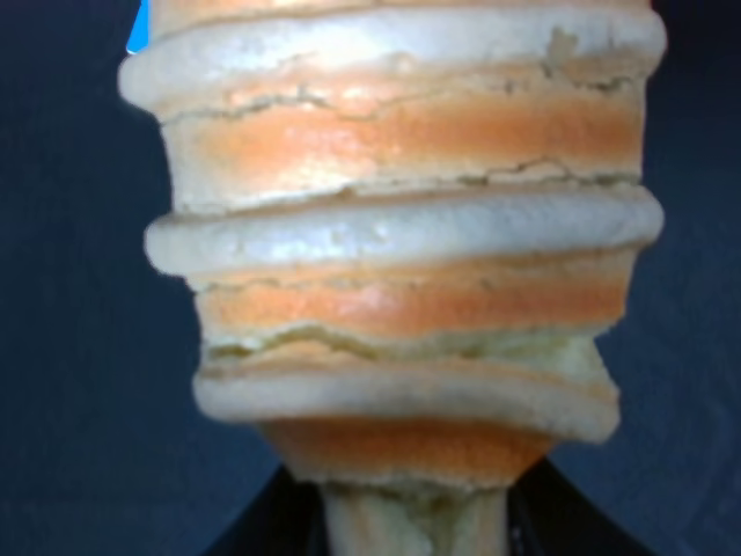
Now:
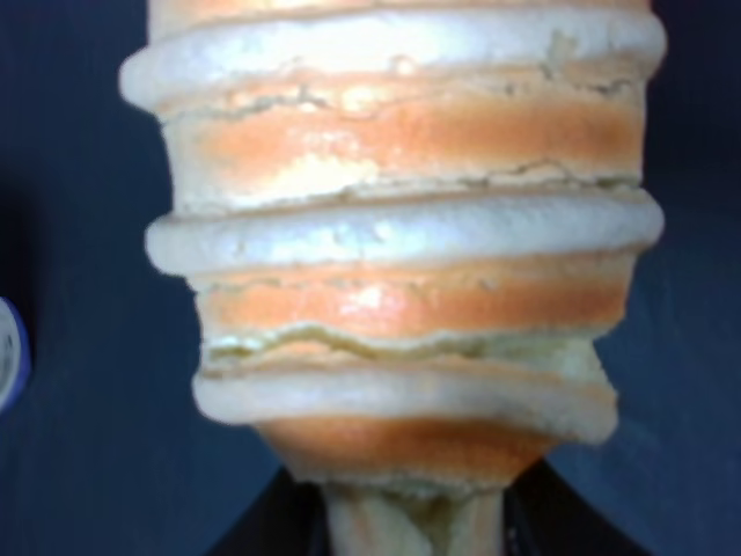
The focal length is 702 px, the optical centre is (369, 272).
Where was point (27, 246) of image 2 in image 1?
out of view
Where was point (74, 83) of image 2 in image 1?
out of view
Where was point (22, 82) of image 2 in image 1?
out of view
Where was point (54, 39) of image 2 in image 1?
out of view
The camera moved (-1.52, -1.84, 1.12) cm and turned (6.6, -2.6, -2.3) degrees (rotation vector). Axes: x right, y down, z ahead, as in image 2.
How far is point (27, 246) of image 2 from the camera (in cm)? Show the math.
In image 1: out of view, so can't triangulate
Depth by eye ≈ 36.0 cm
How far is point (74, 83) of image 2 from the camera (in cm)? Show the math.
In image 1: out of view, so can't triangulate
Depth by eye ≈ 35.6 cm
